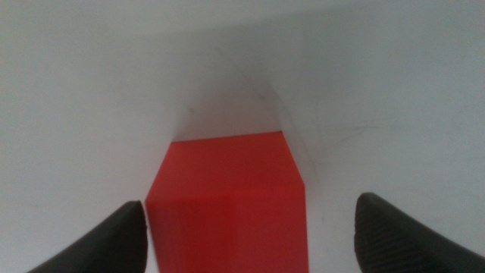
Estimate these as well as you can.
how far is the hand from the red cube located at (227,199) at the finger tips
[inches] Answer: About 0.8 inches.
